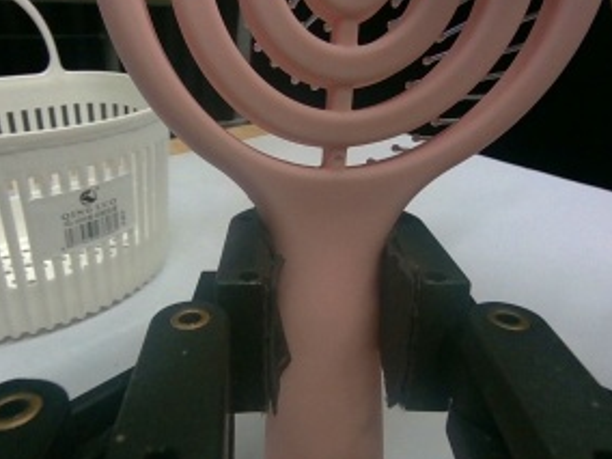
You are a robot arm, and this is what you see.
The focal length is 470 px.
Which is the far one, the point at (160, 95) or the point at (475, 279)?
The point at (475, 279).
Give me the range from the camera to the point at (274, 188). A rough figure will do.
9 cm.
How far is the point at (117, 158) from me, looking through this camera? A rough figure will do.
21 cm.
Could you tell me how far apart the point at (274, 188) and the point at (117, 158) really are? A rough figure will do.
15 cm.
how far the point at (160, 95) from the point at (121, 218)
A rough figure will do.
16 cm.
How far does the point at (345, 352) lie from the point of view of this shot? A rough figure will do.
10 cm.
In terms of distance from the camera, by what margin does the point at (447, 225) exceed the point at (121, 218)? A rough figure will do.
15 cm.
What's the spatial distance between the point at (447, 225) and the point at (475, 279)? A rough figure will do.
8 cm.
